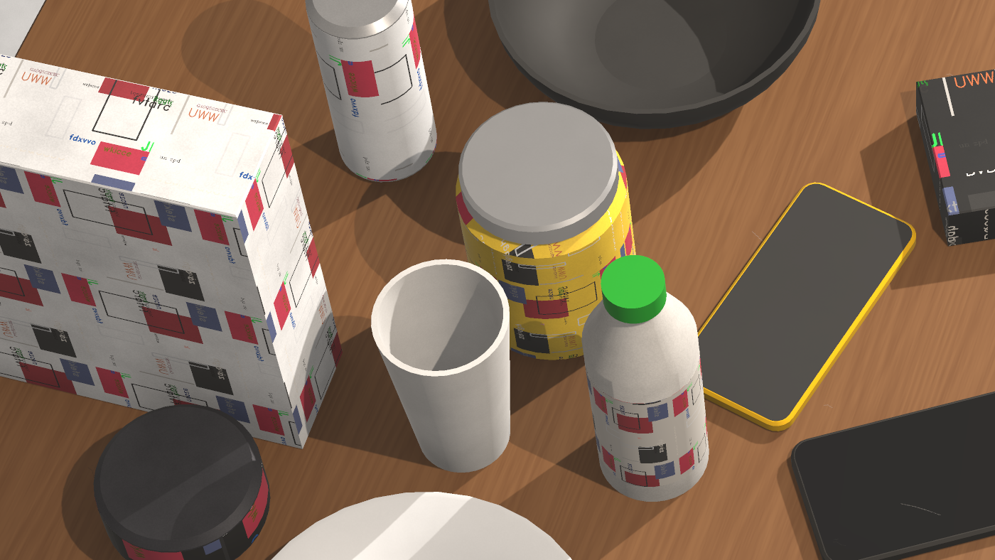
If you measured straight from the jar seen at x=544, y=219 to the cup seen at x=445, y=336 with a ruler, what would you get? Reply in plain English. Straight line: 0.09 m.
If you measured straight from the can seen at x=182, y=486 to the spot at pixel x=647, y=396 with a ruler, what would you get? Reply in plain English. Straight line: 0.24 m.
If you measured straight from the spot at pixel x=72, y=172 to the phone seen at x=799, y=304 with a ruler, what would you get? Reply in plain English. Straight line: 0.39 m.
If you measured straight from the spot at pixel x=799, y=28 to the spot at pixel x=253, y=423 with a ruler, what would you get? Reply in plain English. Straight line: 0.36 m.
